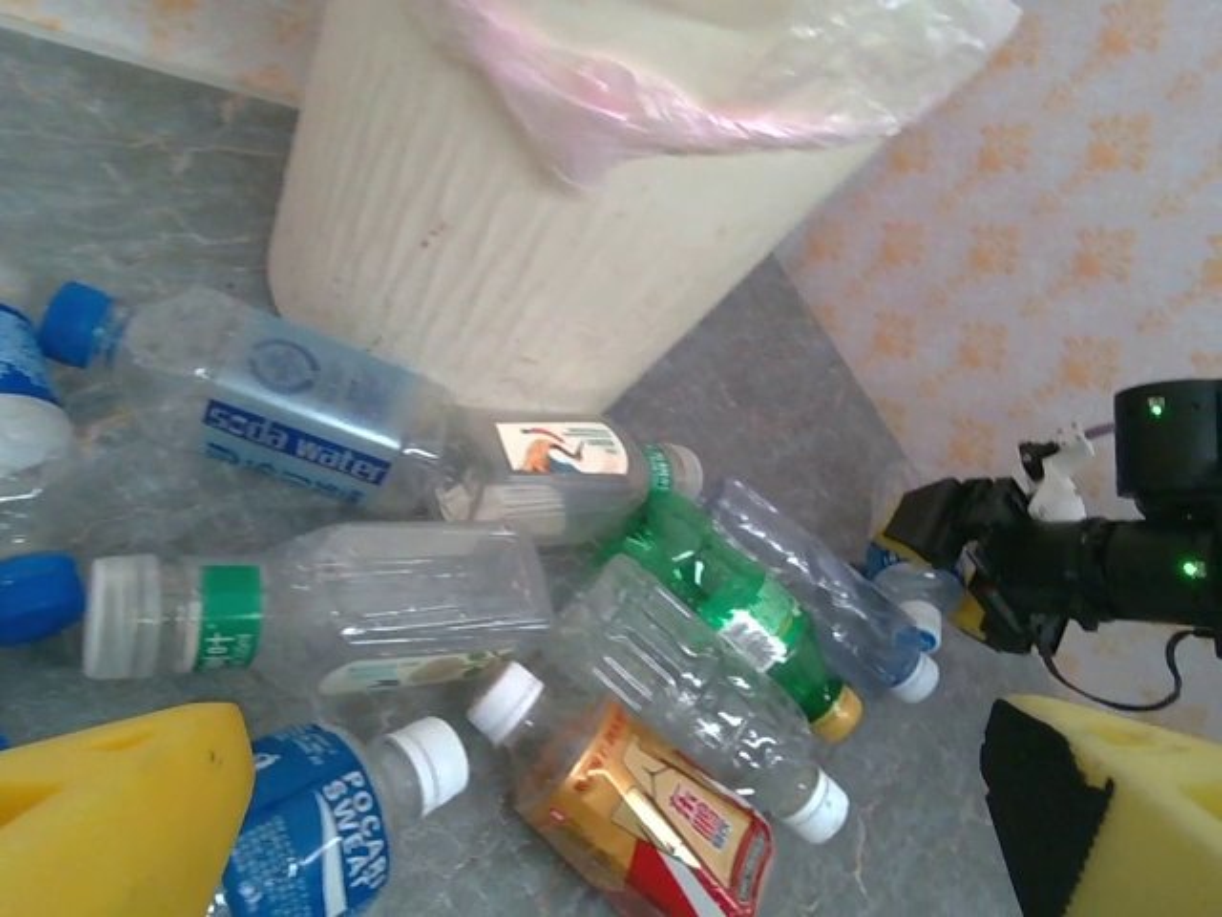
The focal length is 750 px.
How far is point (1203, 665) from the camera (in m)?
0.597
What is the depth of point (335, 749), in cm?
23.1
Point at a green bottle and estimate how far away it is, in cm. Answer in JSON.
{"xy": [673, 543], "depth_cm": 38.6}
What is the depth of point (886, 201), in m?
0.794
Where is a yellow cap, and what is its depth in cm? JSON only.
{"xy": [833, 726], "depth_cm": 39.1}
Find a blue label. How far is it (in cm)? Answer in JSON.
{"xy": [312, 851], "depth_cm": 21.1}
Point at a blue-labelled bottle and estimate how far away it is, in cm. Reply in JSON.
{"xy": [231, 383], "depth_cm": 29.2}
